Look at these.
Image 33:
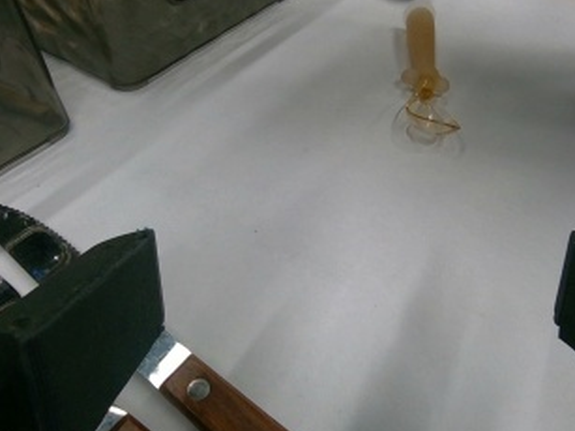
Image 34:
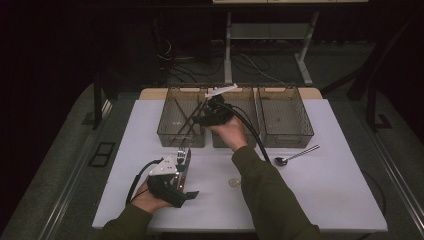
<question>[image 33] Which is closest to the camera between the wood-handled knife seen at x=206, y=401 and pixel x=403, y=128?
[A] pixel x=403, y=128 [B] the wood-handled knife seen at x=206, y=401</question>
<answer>[B]</answer>
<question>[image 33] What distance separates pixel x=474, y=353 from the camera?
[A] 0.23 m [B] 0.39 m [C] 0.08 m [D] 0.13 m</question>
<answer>[D]</answer>
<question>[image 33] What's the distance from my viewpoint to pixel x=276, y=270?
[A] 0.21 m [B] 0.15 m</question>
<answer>[B]</answer>
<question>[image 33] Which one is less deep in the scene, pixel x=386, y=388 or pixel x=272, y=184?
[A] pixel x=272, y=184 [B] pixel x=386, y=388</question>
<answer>[B]</answer>
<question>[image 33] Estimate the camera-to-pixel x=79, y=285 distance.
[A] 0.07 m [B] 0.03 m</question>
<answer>[A]</answer>
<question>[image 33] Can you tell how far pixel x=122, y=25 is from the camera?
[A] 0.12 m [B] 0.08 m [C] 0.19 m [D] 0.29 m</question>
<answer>[C]</answer>
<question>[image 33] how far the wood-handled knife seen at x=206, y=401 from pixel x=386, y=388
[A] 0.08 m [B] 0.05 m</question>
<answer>[B]</answer>
